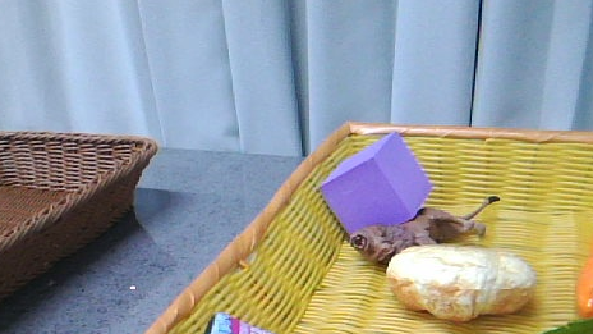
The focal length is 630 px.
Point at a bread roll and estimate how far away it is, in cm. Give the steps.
Position in the image: (454, 280)
Edges: (389, 282), (536, 282)
Span in the image = 536 - 389 = 147 px
True span ≈ 9.4 cm
Depth = focal length * true span / span in the image = 630 * 9.4 / 147 = 40.3 cm
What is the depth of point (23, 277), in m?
0.515
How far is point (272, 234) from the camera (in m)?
0.471
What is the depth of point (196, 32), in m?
0.753
